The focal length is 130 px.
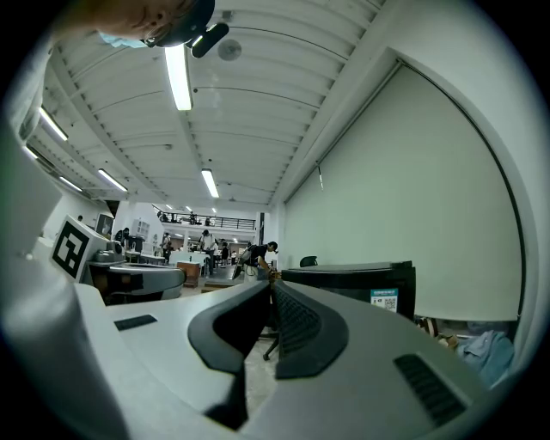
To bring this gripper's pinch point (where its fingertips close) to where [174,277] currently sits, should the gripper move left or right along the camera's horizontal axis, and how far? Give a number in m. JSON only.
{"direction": "left", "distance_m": 0.127}

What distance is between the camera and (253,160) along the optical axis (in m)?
2.474

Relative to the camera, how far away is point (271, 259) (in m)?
3.606

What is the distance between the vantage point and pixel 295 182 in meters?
2.670

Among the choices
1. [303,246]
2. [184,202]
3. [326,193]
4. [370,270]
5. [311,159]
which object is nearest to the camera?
[370,270]

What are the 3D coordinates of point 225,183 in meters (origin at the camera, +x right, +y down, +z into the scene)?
(-1.313, -0.905, 3.259)

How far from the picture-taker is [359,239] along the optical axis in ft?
3.754

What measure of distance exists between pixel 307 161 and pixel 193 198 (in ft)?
12.220

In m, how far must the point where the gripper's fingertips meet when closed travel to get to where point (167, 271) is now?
0.133

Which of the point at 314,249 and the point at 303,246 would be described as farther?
the point at 303,246

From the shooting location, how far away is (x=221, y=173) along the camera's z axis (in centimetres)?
284.6

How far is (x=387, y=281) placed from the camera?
0.233 metres

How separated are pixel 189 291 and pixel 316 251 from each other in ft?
10.835

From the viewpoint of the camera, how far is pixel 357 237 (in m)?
1.171

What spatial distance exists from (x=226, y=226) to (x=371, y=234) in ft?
14.895

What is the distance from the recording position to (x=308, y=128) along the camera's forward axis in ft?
5.705

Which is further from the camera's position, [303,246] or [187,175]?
[187,175]

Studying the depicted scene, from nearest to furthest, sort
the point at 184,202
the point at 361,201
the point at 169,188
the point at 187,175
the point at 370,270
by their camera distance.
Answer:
the point at 370,270 < the point at 361,201 < the point at 187,175 < the point at 169,188 < the point at 184,202

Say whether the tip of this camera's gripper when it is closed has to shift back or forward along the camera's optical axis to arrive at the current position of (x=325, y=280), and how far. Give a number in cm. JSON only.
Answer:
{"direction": "forward", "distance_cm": 22.4}

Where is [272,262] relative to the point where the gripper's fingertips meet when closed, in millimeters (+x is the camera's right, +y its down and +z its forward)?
(-48, 1154, 3234)

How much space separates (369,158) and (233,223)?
4.509 m

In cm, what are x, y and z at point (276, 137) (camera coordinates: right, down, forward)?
(2.3, -132.5, 195.5)

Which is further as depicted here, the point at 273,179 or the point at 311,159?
the point at 273,179

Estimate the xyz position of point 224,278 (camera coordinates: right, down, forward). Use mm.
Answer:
(-1741, 2106, 4081)

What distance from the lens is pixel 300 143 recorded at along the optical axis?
6.755 ft

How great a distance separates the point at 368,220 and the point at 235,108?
212.2cm

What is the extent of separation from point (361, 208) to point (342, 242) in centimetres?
45.6
